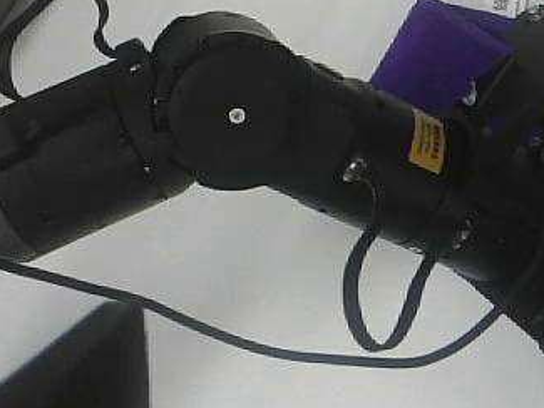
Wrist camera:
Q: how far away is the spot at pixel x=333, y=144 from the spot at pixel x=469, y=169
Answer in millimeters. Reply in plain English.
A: Measured in 3D, the distance from the spot at pixel x=469, y=169 to the spot at pixel x=333, y=144 is 61 mm.
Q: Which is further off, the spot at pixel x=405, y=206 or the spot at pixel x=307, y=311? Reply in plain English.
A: Of the spot at pixel x=405, y=206 and the spot at pixel x=307, y=311, the more distant from the viewpoint is the spot at pixel x=307, y=311.
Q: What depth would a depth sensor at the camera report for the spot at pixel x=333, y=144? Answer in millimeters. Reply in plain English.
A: Measured from the camera, the spot at pixel x=333, y=144 is 319 mm away.
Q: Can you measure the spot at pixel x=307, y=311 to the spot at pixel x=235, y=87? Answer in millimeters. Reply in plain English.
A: The distance from the spot at pixel x=307, y=311 to the spot at pixel x=235, y=87 is 228 mm.
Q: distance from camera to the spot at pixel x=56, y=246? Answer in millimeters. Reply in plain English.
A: The spot at pixel x=56, y=246 appears at a camera distance of 339 mm.
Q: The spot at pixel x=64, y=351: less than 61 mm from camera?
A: no
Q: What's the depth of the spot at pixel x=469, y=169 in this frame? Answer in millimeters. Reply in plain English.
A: The distance between the lens and the spot at pixel x=469, y=169 is 338 mm.
